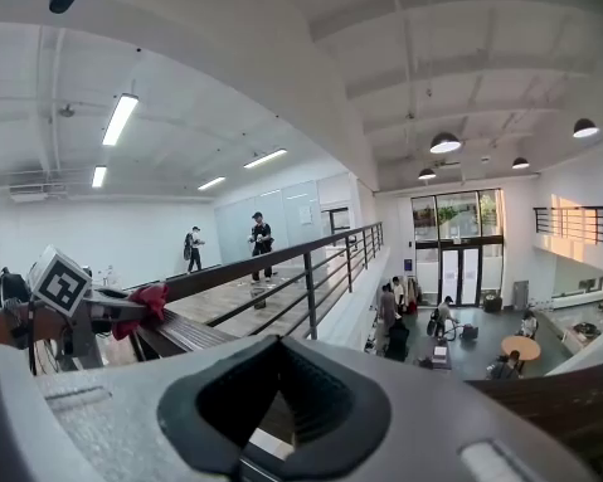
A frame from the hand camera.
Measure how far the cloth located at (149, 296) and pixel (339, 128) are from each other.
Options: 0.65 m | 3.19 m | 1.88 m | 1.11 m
3.19 m
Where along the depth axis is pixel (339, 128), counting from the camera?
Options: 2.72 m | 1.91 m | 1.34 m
2.72 m
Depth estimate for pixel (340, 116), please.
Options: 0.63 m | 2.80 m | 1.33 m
2.80 m
